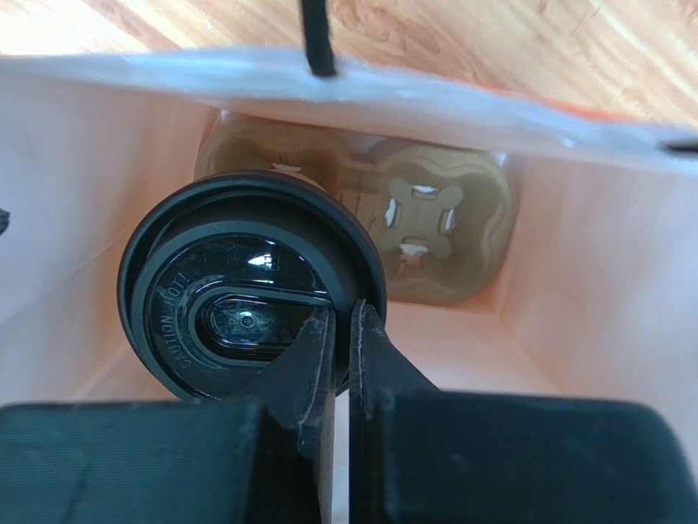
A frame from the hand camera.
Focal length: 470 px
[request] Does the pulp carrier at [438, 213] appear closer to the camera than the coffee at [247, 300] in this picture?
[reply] No.
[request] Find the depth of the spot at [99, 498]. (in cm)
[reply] 3.0 cm.
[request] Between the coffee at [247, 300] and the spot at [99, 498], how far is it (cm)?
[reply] 11.4 cm.
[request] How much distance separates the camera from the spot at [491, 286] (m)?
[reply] 0.364 m.
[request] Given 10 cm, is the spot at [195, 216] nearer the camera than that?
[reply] No.
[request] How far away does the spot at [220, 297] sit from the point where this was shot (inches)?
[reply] 5.6 in.
